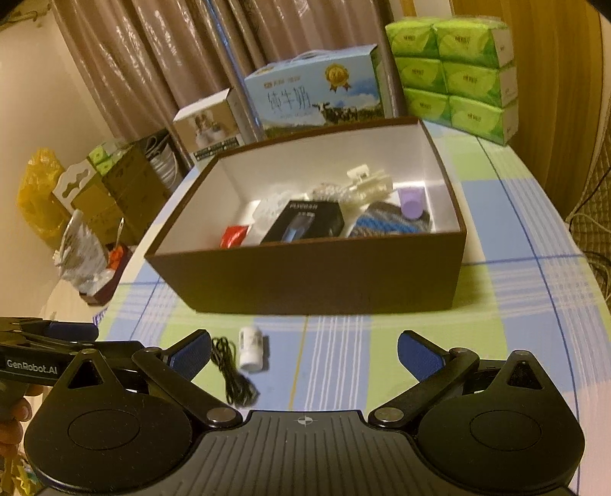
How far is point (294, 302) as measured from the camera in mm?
317

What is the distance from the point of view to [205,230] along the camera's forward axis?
1.404 ft

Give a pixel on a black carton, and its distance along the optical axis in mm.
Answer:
(306,225), 372 mm

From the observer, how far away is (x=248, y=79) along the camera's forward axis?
20.16 inches

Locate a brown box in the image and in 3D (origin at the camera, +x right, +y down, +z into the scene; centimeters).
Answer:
(317, 279), at (1.2, 1.5, 27.6)

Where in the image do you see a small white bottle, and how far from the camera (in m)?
[251, 349], 0.300 m

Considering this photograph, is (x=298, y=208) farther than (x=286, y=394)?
Yes

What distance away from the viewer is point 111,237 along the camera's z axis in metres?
1.122

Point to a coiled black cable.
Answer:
(233, 374)

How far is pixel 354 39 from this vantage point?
1.078 meters

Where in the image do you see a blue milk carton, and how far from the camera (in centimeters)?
(317,99), 51.0 centimeters

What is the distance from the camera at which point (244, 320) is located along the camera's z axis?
14.18 inches

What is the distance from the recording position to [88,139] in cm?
140.7

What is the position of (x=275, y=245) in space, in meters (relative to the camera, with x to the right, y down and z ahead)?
(-0.026, -0.016, 0.249)

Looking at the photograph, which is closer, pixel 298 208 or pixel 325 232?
pixel 325 232

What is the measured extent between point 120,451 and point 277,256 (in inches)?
8.89

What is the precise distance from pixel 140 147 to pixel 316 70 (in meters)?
1.319

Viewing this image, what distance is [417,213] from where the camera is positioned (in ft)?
1.121

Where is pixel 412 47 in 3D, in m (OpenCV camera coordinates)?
(0.227, -0.456, 0.441)

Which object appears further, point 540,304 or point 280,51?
point 280,51

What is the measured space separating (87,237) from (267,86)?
3.328 ft

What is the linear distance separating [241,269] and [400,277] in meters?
0.156

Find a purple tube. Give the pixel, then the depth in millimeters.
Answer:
(411,202), 338 millimeters
